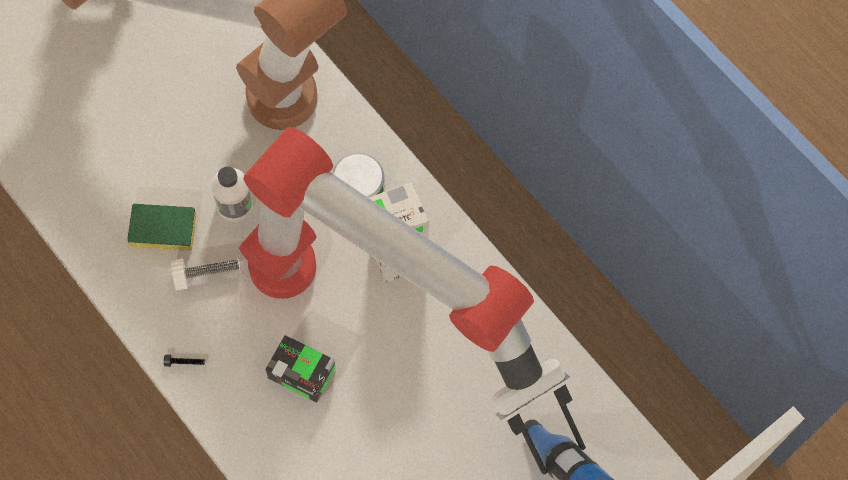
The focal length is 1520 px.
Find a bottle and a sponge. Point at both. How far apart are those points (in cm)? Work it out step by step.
Bottle: pixel (563, 456), depth ≈ 218.0 cm
Sponge: pixel (162, 227), depth ≈ 242.0 cm
Gap across the image ≈ 70.0 cm
Depth gap = 242.0 - 218.0 = 24.0 cm
Straight-line distance = sqrt(gap across the image^2 + depth gap^2) = sqrt(70.0^2 + 24.0^2) = 74.0 cm
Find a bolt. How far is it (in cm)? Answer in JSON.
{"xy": [192, 272], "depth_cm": 238.9}
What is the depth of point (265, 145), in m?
2.505
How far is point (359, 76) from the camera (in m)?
3.239
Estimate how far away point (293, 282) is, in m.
2.380
